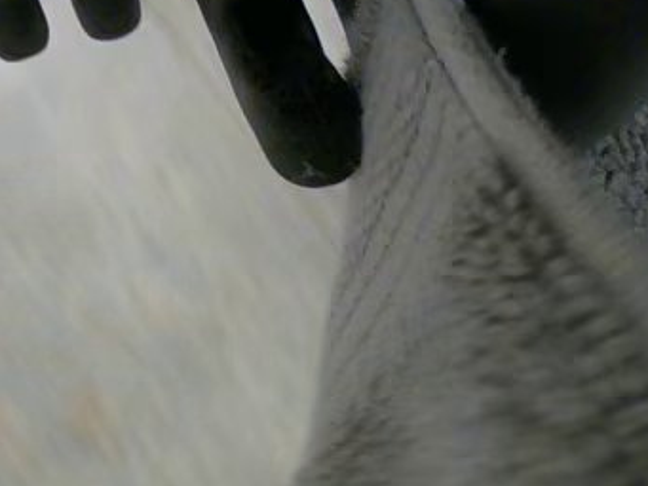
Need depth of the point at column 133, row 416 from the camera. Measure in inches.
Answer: Roughly 22.4 in from the viewpoint.
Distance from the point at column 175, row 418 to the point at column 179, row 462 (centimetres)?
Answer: That's roughly 3.3 cm.
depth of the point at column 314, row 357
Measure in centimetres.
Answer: It's about 61.1 cm away.
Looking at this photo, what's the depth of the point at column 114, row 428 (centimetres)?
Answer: Somewhere near 56.4 cm.
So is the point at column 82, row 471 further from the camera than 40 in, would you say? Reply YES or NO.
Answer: NO
